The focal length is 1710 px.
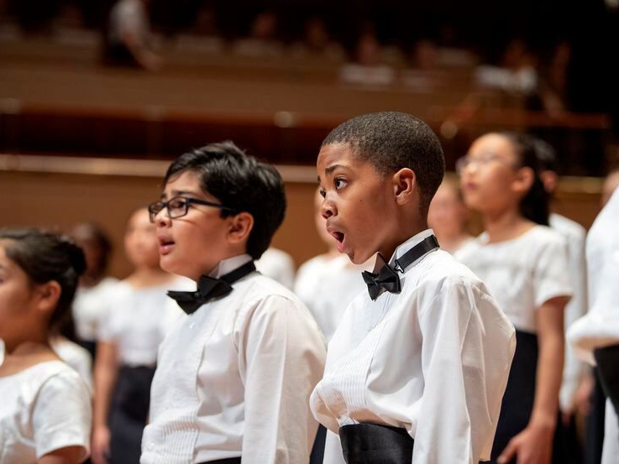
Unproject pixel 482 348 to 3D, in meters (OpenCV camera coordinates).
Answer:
(0.33, 0.22, 3.24)

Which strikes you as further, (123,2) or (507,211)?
(123,2)

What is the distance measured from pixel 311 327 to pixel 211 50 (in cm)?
1502

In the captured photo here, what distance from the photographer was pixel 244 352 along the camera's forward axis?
13.6 ft

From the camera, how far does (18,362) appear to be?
16.1 feet

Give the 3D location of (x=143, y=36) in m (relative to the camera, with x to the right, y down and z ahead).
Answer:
(-1.71, -2.02, 17.57)

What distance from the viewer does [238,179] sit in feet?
15.0

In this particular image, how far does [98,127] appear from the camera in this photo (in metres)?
14.9

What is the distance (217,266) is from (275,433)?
817mm

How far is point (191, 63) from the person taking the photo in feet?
60.5

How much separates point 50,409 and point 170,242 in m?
0.56

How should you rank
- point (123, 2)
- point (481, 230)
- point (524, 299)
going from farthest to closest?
point (123, 2) > point (481, 230) > point (524, 299)

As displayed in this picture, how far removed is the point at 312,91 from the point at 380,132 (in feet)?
46.8

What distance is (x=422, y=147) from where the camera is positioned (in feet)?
11.9

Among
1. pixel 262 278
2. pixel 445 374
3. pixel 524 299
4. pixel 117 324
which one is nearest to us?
pixel 445 374

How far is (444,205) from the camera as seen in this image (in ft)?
27.0

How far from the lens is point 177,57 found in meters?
18.6

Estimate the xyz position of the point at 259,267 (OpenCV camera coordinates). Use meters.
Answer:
(-0.28, 0.20, 9.61)

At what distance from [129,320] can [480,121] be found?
7485 millimetres

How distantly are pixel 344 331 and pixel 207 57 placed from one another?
15.2m

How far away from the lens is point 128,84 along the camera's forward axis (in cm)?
1706

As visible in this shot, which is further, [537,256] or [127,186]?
[127,186]

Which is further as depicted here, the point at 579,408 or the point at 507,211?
the point at 579,408
